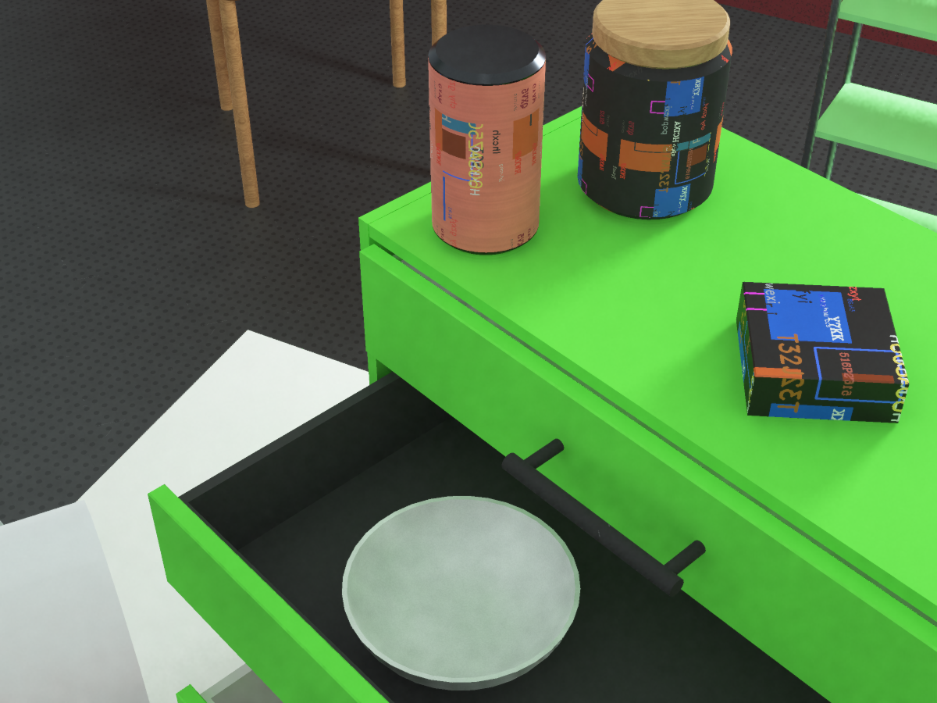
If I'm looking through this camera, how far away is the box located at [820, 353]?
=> 0.694 metres
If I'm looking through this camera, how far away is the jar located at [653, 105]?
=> 0.776 metres
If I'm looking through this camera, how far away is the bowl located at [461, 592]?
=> 0.845 metres
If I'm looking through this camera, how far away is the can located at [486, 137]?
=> 0.749 metres
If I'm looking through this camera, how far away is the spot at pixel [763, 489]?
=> 0.660 metres
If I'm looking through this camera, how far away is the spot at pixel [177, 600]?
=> 1.102 metres
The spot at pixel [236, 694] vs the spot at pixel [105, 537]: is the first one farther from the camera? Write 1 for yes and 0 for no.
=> 0
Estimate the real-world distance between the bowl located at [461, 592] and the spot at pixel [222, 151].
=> 2.051 metres
